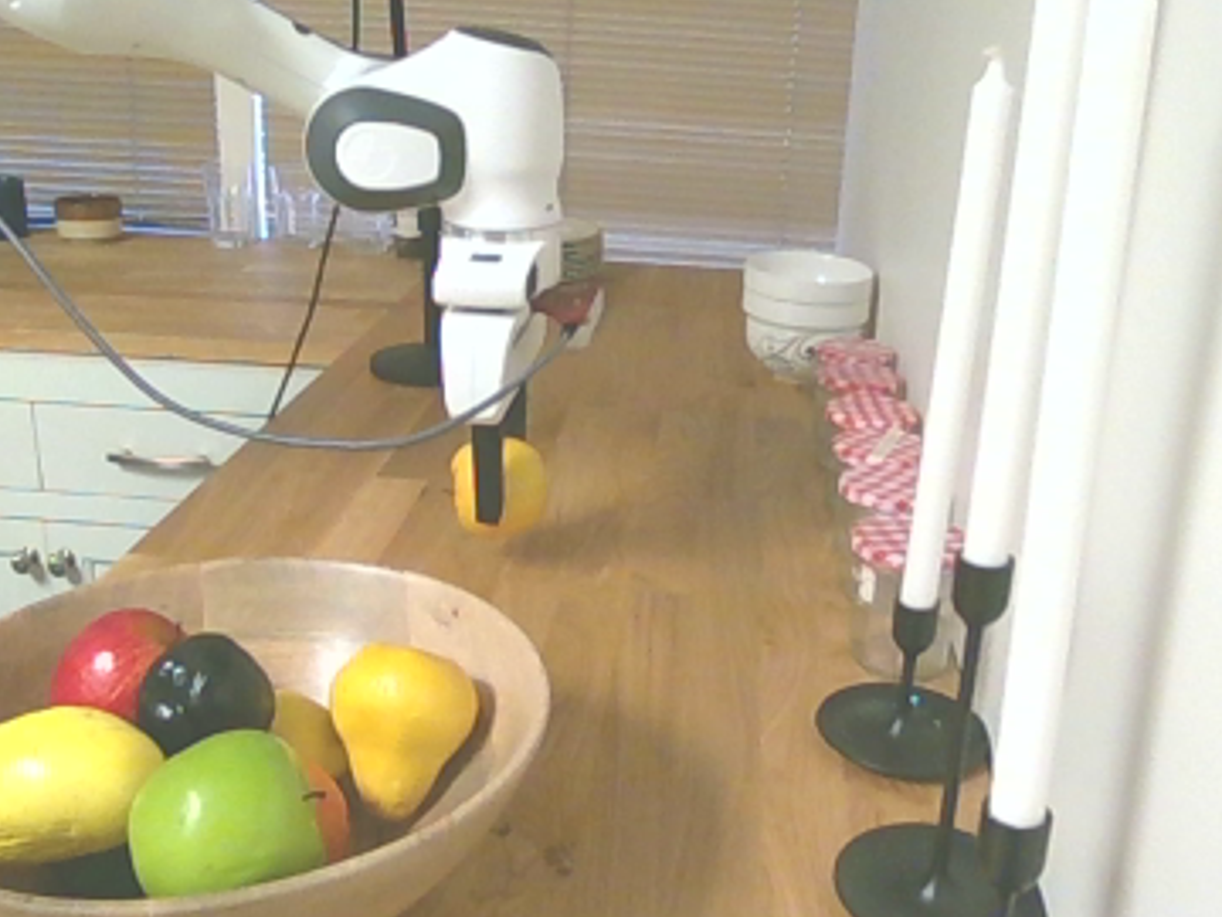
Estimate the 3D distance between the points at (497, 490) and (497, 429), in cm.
5.3
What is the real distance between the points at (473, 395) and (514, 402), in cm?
14.1
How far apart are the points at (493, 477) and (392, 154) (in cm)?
24.5
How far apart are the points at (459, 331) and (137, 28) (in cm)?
29.5
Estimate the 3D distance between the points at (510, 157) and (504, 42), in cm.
7.5
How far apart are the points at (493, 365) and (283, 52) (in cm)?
29.4
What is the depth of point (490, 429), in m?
0.958
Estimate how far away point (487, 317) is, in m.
0.895
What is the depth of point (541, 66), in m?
0.896
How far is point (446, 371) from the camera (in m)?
0.897
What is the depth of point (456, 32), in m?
0.892
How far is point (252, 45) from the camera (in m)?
0.966
